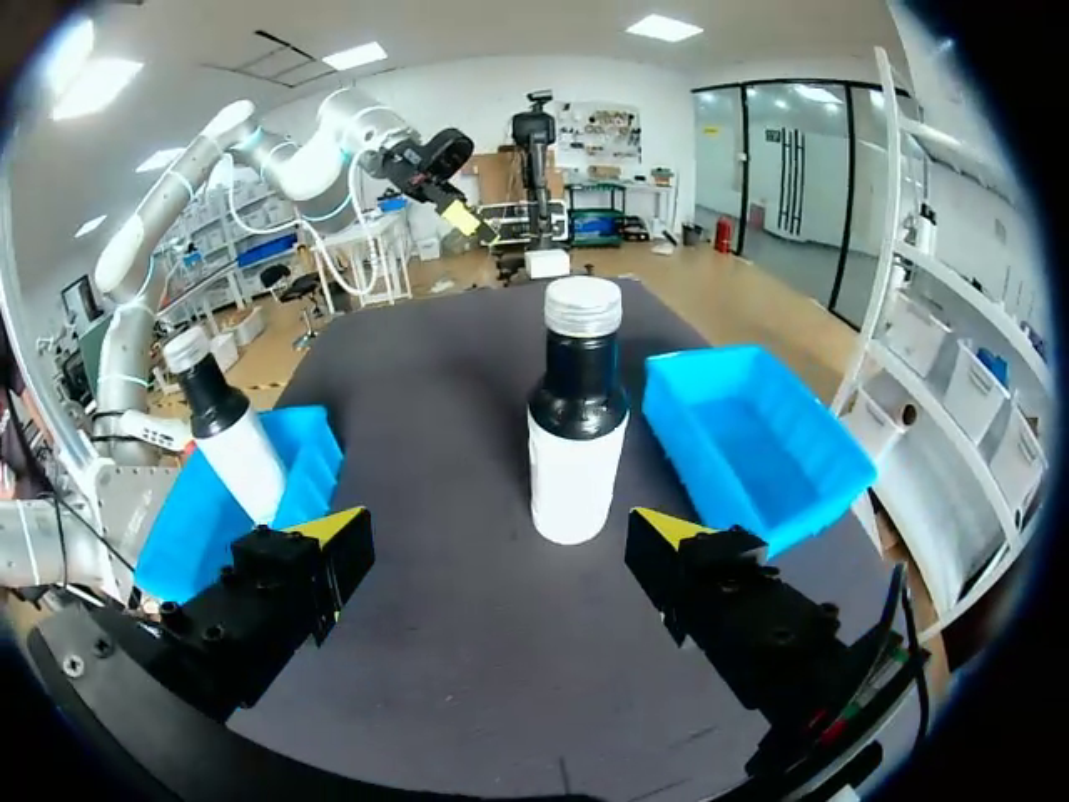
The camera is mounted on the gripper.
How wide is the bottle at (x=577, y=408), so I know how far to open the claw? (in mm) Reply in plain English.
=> To fit around the bottle at (x=577, y=408), the fingers should spread 59 millimeters.
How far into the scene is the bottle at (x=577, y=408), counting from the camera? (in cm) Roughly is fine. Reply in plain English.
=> The distance between the lens and the bottle at (x=577, y=408) is 19 centimeters.
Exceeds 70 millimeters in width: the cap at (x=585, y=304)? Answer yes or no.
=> no
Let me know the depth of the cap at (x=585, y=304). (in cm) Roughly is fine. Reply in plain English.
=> Measured from the camera, the cap at (x=585, y=304) is 16 centimeters away.
